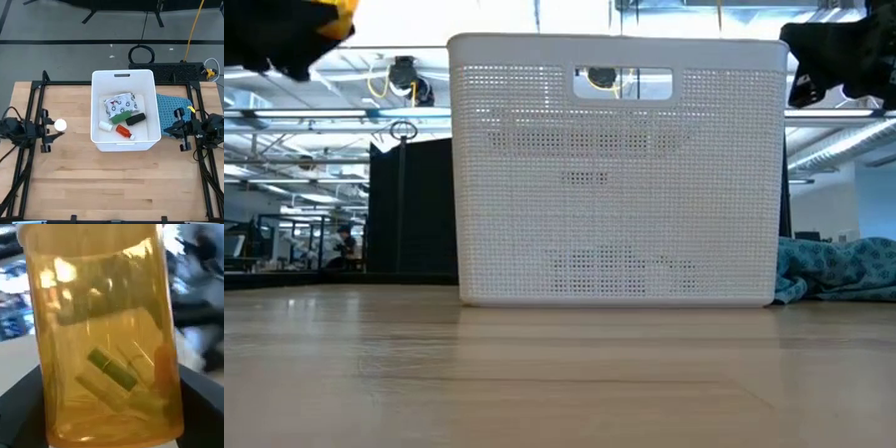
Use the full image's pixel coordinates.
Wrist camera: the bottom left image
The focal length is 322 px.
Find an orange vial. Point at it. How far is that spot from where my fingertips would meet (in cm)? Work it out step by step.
Where the fingertips would meet: at (105, 373), depth ≈ 11.0 cm
Orange vial: at (103, 314), depth ≈ 7.9 cm
Forward = object depth − fingertip depth = 7.9 − 11.0 = -3.1 cm
Right of the fingertips ≈ -0.3 cm
Down from the fingertips ≈ -2.0 cm
Straight-line distance = √(forward² + right² + down²) = √((-3.1)² + (-0.3)² + (-2.0)²) = 3.7 cm
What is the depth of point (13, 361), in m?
0.49
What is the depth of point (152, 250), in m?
0.08
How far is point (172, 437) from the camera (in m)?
0.08
